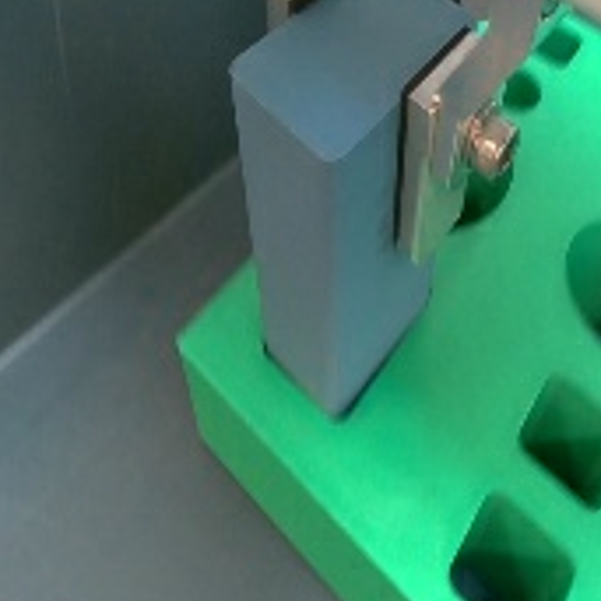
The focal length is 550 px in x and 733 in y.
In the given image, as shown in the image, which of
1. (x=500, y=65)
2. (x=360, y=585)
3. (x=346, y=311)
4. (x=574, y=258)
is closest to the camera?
(x=500, y=65)

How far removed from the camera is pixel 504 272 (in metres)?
0.19

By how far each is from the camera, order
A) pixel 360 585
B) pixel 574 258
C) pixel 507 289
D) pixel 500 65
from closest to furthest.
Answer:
pixel 500 65 < pixel 360 585 < pixel 507 289 < pixel 574 258

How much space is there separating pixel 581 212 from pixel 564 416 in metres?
0.06

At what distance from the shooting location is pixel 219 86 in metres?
0.27

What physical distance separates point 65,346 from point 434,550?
167 millimetres

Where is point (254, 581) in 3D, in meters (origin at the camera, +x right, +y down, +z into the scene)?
(-0.016, 0.073, 0.193)

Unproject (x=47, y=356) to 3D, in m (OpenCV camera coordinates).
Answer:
(-0.105, 0.017, 0.236)

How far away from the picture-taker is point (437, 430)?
0.16 metres

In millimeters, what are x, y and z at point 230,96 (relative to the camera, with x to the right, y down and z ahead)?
(-35, -77, 276)

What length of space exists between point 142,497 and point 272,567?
0.172ft

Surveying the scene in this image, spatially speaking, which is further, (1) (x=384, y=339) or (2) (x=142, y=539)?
(2) (x=142, y=539)

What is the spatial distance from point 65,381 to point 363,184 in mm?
166

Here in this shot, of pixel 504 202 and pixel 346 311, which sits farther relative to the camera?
pixel 504 202

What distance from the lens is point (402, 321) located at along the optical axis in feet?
0.56

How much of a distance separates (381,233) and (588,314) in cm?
15.3

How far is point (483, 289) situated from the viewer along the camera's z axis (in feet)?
0.62

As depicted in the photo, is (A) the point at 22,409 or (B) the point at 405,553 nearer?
(B) the point at 405,553

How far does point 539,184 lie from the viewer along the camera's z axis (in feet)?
0.70

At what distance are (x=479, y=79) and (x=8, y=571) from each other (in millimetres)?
193

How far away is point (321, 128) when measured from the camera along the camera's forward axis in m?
0.11

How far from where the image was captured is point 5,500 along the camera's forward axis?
0.682ft

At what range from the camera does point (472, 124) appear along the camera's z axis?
0.362ft
